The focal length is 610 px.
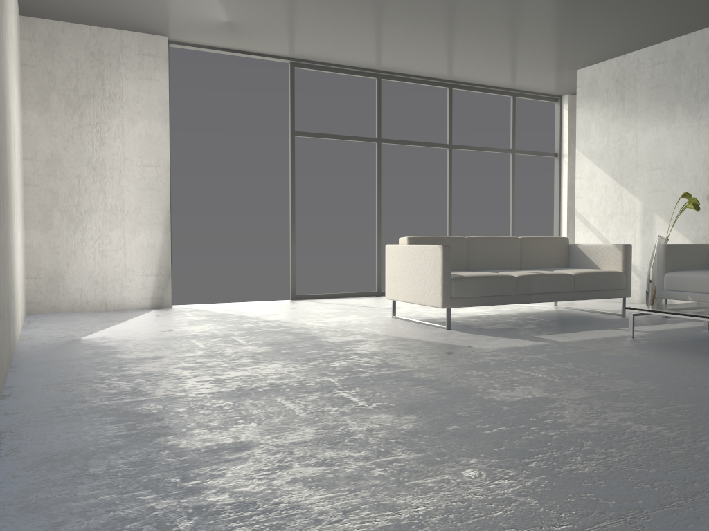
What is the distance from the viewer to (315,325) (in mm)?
4473

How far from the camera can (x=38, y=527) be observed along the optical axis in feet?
4.33

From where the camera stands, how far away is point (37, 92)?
518 centimetres

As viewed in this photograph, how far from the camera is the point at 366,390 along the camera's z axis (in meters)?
2.52

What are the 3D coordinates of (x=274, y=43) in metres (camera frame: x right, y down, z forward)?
(-0.76, -2.11, 5.82)

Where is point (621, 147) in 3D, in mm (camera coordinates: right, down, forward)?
(2716, -1201, 6248)

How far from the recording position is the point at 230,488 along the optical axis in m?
1.52

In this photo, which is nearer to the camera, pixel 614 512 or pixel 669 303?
pixel 614 512

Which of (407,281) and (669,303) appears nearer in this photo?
(407,281)

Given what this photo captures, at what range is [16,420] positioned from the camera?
211 cm

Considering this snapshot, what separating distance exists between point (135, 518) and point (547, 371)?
6.79 ft

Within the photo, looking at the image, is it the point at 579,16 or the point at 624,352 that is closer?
the point at 624,352

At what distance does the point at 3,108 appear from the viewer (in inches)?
114

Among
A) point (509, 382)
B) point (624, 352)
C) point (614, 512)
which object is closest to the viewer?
point (614, 512)

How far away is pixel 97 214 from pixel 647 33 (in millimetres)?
5195

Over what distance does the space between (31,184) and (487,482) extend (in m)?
4.90

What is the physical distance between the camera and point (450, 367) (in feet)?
9.81

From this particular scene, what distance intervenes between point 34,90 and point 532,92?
561 centimetres

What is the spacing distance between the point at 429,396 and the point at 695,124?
4.53 meters

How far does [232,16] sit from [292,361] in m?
3.32

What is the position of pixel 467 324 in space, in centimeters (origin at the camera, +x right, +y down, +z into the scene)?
(83, 44, 454)

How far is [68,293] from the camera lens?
17.5ft

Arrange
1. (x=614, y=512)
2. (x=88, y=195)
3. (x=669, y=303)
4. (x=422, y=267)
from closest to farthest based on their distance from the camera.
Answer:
1. (x=614, y=512)
2. (x=422, y=267)
3. (x=88, y=195)
4. (x=669, y=303)
